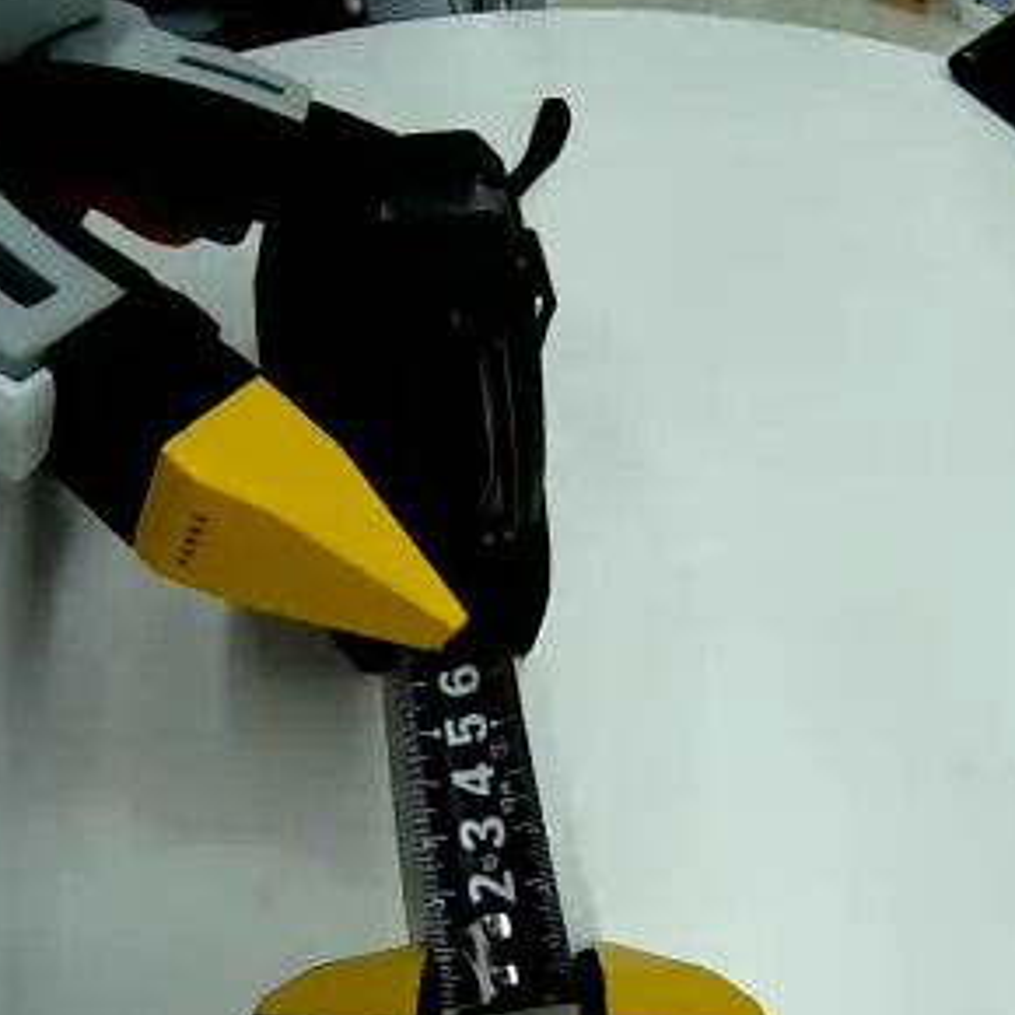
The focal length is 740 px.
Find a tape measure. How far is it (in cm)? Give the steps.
Position in the image: (460, 761)
Endpoints: (407, 844), (541, 817)
Apparent size = sqrt((541 - 407)**2 + (844 - 817)**2) = 137 px
True size ~ 2.3 cm
Depth = focal length * true size / apparent size = 740 * 2.3 / 137 = 12.4 cm
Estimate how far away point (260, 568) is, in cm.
10.0
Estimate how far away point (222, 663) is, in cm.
15.5
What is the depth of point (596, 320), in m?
0.20
